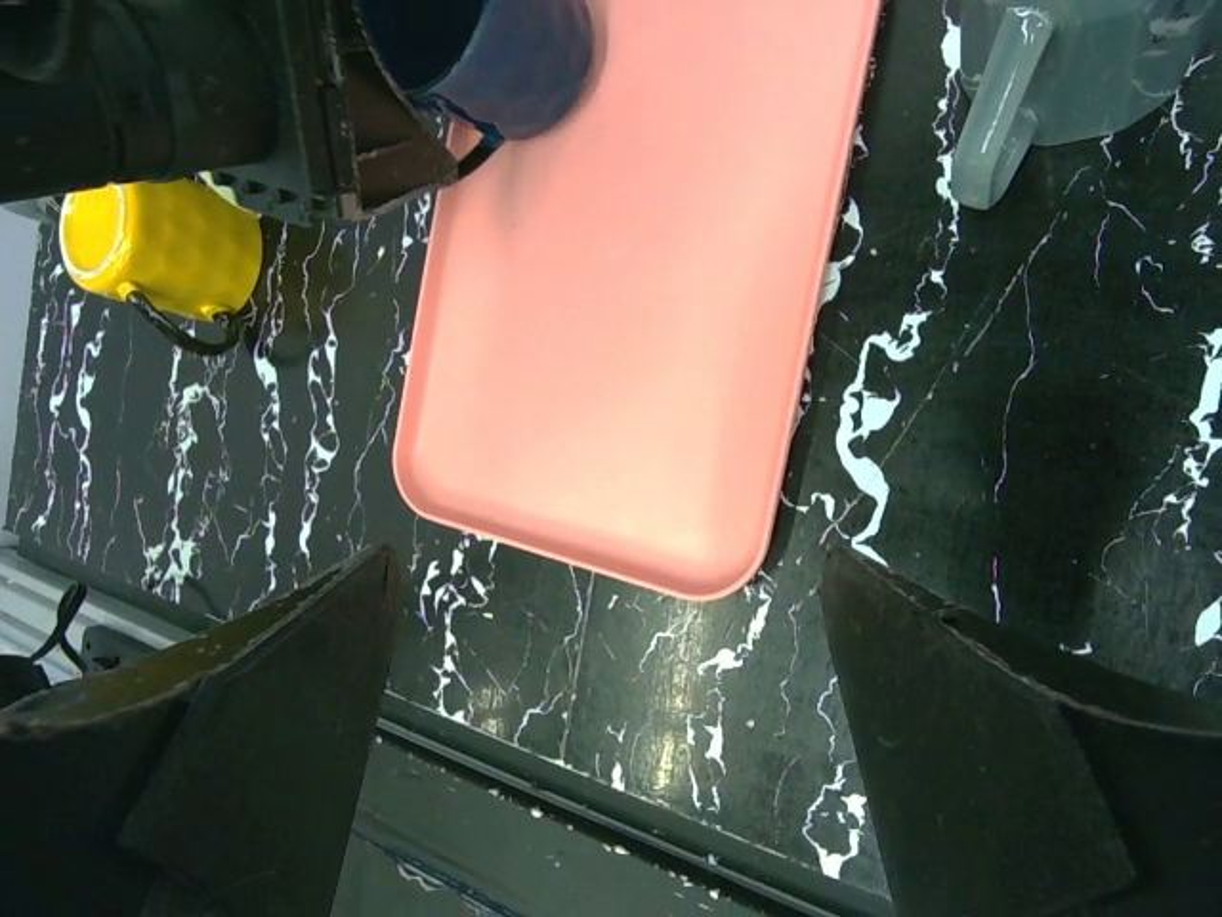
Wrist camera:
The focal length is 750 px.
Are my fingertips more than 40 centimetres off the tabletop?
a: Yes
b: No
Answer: b: No
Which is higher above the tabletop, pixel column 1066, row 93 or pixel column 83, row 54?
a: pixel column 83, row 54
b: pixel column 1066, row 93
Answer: a: pixel column 83, row 54
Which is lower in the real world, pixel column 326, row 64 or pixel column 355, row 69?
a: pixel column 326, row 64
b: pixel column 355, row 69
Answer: b: pixel column 355, row 69
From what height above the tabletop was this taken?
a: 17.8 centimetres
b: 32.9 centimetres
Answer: b: 32.9 centimetres
